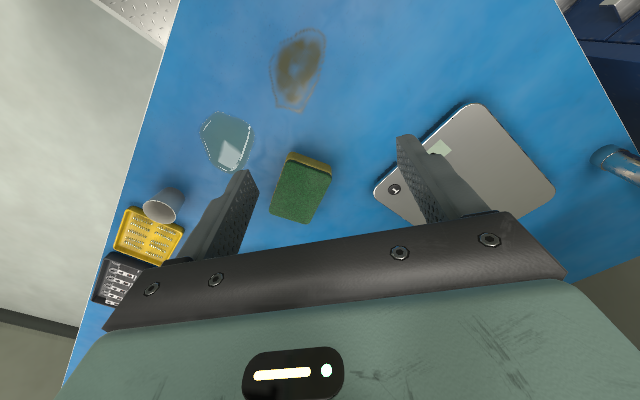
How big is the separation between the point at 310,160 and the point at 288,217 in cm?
9.2

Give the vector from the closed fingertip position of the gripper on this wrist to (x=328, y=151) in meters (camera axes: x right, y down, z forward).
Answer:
(0.010, -0.045, 0.168)

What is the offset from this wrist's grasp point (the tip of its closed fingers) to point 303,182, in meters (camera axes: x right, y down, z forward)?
(-0.023, -0.002, 0.161)

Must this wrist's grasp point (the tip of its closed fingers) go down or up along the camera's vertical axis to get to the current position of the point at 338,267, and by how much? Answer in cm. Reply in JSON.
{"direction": "down", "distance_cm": 3.8}

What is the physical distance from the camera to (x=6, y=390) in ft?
6.281

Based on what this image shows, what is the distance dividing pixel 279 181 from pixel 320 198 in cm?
6.1

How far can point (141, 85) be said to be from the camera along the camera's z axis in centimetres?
101.0

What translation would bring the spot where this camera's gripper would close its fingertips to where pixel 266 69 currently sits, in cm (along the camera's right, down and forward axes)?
(-6.1, -12.3, 11.0)

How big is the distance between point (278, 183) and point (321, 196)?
0.200 ft

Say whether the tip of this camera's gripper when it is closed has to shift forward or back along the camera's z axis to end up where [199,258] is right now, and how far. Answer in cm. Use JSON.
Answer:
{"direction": "back", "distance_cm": 5.7}

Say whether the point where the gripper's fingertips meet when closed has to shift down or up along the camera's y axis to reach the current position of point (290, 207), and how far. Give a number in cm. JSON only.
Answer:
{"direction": "down", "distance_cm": 3.2}

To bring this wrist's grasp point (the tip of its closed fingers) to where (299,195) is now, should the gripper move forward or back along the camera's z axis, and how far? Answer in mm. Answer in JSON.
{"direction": "forward", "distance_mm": 174}

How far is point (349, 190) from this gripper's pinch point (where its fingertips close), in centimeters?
21.1

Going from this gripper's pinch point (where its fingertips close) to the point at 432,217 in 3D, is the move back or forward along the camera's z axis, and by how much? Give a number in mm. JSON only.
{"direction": "back", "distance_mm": 55}

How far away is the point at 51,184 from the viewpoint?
1325mm

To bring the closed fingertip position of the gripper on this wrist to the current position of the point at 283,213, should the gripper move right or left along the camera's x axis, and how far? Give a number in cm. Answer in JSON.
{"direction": "left", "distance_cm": 5.5}

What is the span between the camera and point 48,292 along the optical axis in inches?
78.53

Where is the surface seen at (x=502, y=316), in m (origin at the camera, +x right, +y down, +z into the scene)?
(0.033, 0.021, 0.042)

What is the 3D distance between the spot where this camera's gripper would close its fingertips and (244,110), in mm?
188

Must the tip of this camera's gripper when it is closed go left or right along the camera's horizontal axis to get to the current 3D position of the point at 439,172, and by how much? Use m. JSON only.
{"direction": "right", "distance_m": 0.050}
